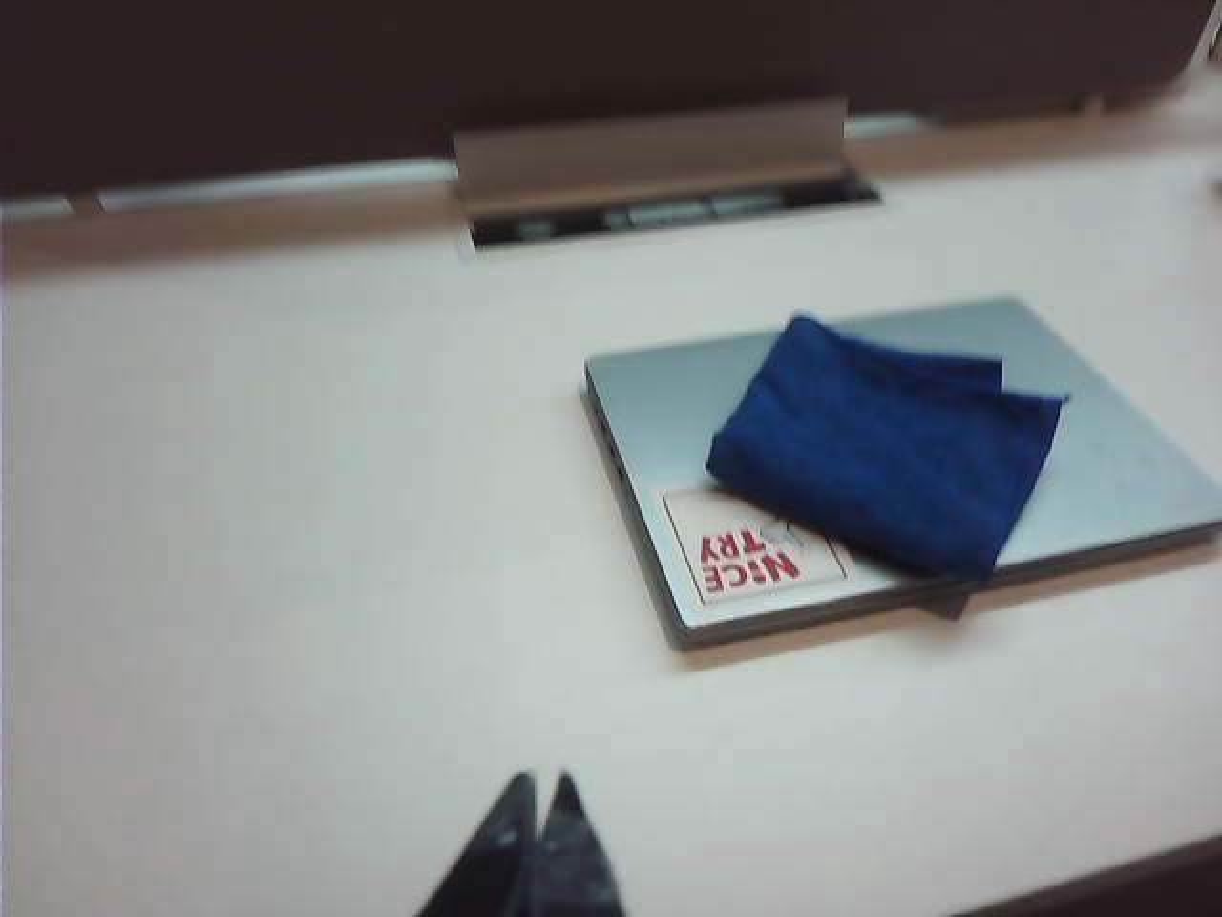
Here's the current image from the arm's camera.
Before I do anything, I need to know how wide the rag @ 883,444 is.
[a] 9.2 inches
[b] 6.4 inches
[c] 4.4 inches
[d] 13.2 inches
b
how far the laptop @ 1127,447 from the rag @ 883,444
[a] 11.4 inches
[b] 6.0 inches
b
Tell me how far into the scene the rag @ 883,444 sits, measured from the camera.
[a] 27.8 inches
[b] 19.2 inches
b
